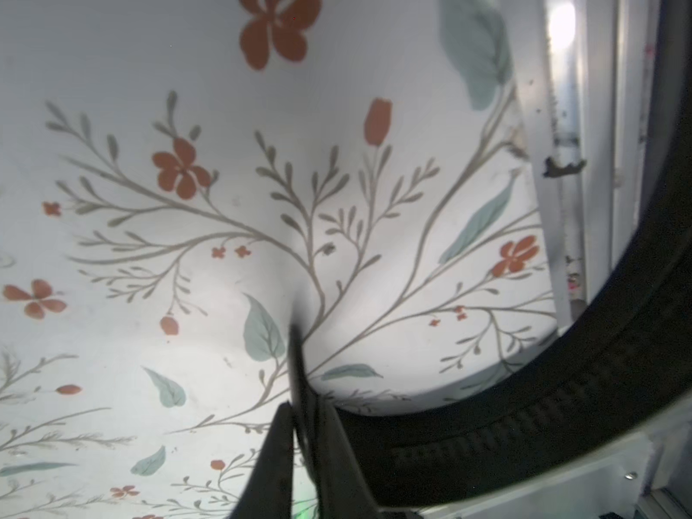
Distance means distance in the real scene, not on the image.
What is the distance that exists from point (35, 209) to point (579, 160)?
161 millimetres

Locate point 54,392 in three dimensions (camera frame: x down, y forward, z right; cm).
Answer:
(4.6, 9.6, -10.8)

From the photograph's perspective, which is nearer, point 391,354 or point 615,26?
point 615,26

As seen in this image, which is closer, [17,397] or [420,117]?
[420,117]

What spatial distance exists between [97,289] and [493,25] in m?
0.12

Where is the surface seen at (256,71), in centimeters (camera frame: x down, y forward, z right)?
(-3.7, 5.8, -1.9)

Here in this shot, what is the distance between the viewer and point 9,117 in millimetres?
51

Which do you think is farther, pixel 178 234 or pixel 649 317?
pixel 649 317

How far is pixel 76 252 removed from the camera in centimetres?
7.0

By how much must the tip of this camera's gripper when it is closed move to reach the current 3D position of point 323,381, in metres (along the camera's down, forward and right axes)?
(-0.002, 0.027, 0.002)

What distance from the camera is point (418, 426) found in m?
0.15

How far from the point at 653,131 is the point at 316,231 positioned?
0.376 ft

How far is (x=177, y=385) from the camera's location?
10.6cm

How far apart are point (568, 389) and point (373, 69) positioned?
5.45 inches

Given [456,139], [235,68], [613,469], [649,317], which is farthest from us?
[613,469]

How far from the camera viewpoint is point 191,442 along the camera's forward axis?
5.13 inches

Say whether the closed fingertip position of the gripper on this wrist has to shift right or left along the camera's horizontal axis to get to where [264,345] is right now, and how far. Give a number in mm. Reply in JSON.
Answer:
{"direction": "left", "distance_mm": 18}

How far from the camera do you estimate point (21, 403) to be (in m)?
0.10

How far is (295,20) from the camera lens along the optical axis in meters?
0.06

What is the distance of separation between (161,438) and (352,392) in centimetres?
8.9

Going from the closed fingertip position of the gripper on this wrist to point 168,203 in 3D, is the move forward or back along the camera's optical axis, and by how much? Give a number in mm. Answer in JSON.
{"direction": "back", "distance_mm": 27}

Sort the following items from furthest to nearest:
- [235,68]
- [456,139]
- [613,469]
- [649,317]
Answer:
[613,469]
[649,317]
[456,139]
[235,68]

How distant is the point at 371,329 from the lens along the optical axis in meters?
0.11

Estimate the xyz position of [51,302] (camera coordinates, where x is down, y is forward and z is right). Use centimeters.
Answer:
(1.2, 7.6, -8.7)

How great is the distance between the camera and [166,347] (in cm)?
9.5

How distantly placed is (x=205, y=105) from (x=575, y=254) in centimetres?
14.2

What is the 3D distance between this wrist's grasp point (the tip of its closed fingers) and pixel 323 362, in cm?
2.3
